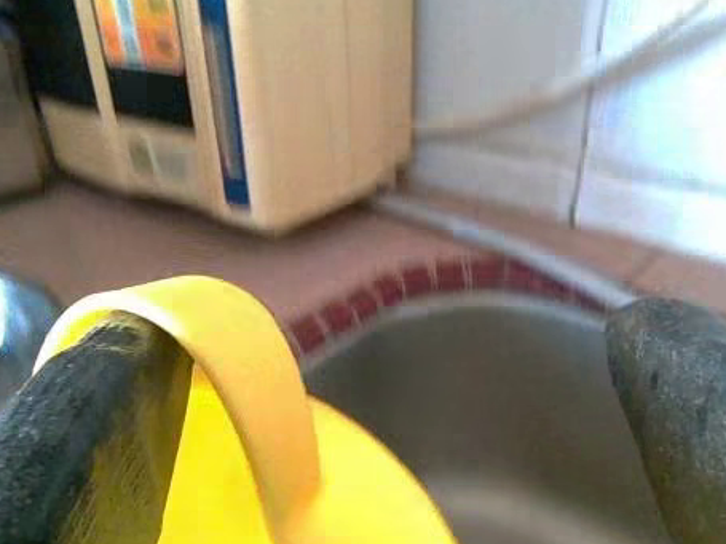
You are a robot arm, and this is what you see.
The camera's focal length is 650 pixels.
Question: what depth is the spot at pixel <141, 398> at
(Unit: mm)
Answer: 73

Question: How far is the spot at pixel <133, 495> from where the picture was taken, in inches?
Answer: 2.8

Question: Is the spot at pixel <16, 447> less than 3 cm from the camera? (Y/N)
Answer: N

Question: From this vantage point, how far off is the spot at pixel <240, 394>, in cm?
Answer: 8.4

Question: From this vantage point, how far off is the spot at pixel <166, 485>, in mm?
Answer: 81

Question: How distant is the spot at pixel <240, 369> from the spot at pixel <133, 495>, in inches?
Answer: 0.8

